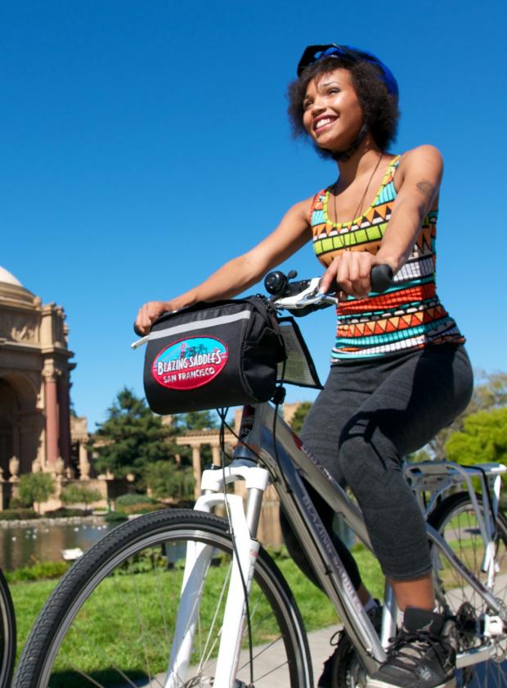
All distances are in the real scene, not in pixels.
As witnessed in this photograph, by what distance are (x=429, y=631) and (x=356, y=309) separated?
0.99 metres

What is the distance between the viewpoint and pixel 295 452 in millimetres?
2148

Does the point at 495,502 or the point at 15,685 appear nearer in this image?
the point at 15,685

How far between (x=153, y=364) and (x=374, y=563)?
20.7 ft

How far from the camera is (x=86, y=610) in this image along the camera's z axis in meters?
4.51

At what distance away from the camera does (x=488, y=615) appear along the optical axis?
270cm

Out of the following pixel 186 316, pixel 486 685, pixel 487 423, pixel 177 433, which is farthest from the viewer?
pixel 177 433

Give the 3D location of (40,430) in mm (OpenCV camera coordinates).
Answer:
(-15244, 6174, 55875)

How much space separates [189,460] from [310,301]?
61300 mm

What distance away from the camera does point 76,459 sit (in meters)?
65.8

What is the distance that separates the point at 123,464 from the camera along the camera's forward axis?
54.9 m

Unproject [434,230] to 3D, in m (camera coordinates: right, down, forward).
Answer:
(0.58, -0.37, 2.52)

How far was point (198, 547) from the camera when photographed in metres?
1.87

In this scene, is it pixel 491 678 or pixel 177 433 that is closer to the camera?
pixel 491 678

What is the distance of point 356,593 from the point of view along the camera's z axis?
2.23 metres

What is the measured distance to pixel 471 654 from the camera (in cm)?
249

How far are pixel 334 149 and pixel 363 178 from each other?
0.49ft

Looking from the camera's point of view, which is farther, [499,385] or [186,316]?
[499,385]

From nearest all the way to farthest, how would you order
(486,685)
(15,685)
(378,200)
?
(15,685), (378,200), (486,685)

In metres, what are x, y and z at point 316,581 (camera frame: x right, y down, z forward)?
(0.19, 0.72, 2.38)

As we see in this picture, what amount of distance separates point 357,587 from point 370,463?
48cm

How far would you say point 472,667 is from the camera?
263 cm

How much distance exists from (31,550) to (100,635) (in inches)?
674
